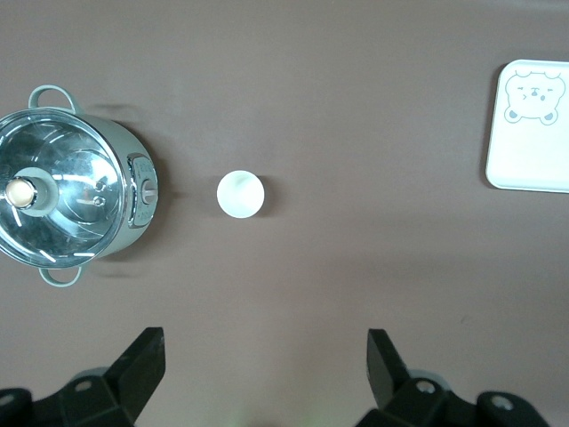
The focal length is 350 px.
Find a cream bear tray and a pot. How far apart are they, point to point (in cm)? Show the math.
Cream bear tray: at (528, 151), depth ≈ 61.0 cm
Pot: at (80, 181), depth ≈ 58.7 cm
Offset in the image plane ≈ 78.8 cm
Depth offset = 61.0 - 58.7 = 2.3 cm
Total distance = √(offset in the image plane² + depth offset²) = √(78.8² + 2.3²) = 78.8 cm
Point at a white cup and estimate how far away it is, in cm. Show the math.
Pixel: (240, 189)
Edges: (240, 170), (240, 218)
Size in pixels = 218 - 170 = 48 px
Actual size ≈ 7.8 cm
Depth = focal length · actual size / size in pixels = 350 · 7.8 / 48 = 56.9 cm
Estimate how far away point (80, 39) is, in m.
0.613
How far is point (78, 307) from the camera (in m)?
0.679
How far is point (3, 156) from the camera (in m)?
0.522
